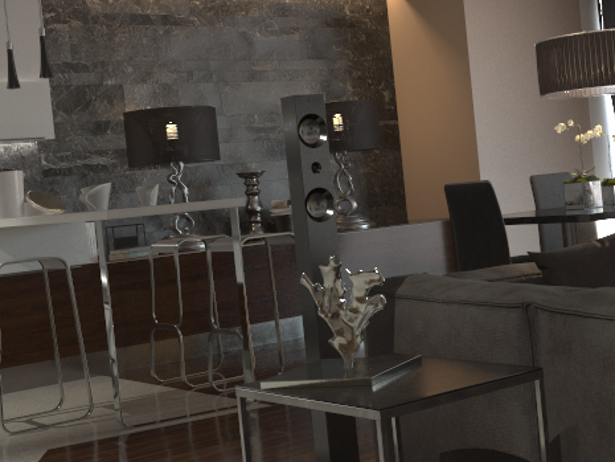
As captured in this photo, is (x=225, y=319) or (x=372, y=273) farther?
(x=225, y=319)

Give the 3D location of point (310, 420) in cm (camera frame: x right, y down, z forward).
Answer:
(2, 83, 524)

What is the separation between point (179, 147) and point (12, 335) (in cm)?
156

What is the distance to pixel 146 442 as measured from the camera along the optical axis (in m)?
5.22

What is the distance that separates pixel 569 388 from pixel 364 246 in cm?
574

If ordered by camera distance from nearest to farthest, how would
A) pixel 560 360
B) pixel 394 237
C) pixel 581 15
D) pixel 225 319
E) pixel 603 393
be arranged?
pixel 603 393
pixel 560 360
pixel 225 319
pixel 394 237
pixel 581 15

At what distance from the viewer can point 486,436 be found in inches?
121

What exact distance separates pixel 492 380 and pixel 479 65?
6.42m

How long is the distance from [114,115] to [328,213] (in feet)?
17.1

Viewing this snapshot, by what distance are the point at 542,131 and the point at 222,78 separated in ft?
8.19

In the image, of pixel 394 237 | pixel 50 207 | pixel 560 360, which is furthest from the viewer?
pixel 394 237

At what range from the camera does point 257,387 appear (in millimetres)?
2812

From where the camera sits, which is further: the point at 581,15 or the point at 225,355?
the point at 581,15

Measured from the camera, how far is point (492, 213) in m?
5.79

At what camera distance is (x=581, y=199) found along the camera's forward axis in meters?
6.23

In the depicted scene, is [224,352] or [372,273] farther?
[224,352]

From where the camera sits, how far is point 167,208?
5.55m

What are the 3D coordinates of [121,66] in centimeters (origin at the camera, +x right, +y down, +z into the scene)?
(-124, -112, 828)

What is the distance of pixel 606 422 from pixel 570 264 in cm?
130

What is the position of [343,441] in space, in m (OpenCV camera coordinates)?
(0.10, 0.58, 3.26)

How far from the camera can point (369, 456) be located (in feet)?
14.5

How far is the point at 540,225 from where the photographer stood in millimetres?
7303

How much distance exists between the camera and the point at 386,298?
12.1 feet
